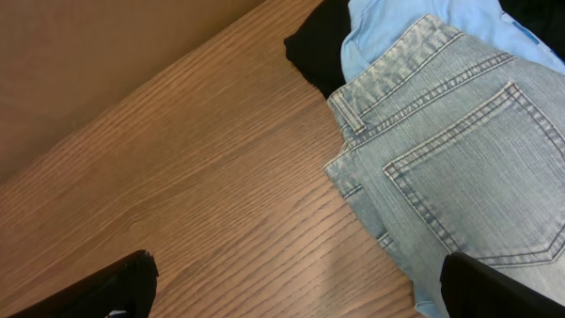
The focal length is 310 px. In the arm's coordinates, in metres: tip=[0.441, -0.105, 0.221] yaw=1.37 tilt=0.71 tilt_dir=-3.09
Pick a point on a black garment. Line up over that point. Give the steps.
Black garment: at (558, 11)
Where the gripper would land: (344, 246)
Error right in the image: about 0.220 m
Error up in the image: about 0.228 m
Image right, in the arm's axes = (cos(yaw), sin(yaw)) = (cos(1.37), sin(1.37)) = (0.199, 0.980)
Image up, in the arm's axes = (-sin(yaw), cos(yaw)) = (-0.980, 0.199)
Move = error right * image right + error up * image up = 0.220 * (0.199, 0.980) + 0.228 * (-0.980, 0.199) = (-0.180, 0.261) m
New position = tip + move = (0.441, -0.105) + (-0.180, 0.261) = (0.261, 0.156) m
Length of the move = sqrt((-0.180)^2 + 0.261^2) = 0.317 m
Lined up before moving (within 0.02 m)? 0.317 >= 0.02, so no
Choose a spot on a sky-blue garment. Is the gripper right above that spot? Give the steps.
Sky-blue garment: at (385, 7)
Where the gripper would land: (344, 246)
Error right in the image: about 0.053 m
Error up in the image: about 0.238 m
Image right, in the arm's axes = (cos(yaw), sin(yaw)) = (cos(1.37), sin(1.37)) = (0.199, 0.980)
Image up, in the arm's axes = (-sin(yaw), cos(yaw)) = (-0.980, 0.199)
Move = error right * image right + error up * image up = 0.053 * (0.199, 0.980) + 0.238 * (-0.980, 0.199) = (-0.223, 0.099) m
New position = tip + move = (0.441, -0.105) + (-0.223, 0.099) = (0.218, -0.006) m
Length of the move = sqrt((-0.223)^2 + 0.099^2) = 0.244 m
Lined up (within 0.02 m)? 0.244 >= 0.02, so no
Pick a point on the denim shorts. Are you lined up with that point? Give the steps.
Denim shorts: at (464, 170)
Where the gripper would land: (344, 246)
Error right in the image: about 0.105 m
Error up in the image: about 0.064 m
Image right, in the arm's axes = (cos(yaw), sin(yaw)) = (cos(1.37), sin(1.37)) = (0.199, 0.980)
Image up, in the arm's axes = (-sin(yaw), cos(yaw)) = (-0.980, 0.199)
Move = error right * image right + error up * image up = 0.105 * (0.199, 0.980) + 0.064 * (-0.980, 0.199) = (-0.042, 0.116) m
New position = tip + move = (0.441, -0.105) + (-0.042, 0.116) = (0.399, 0.011) m
Length of the move = sqrt((-0.042)^2 + 0.116^2) = 0.123 m
Lined up (within 0.02 m)? 0.123 >= 0.02, so no
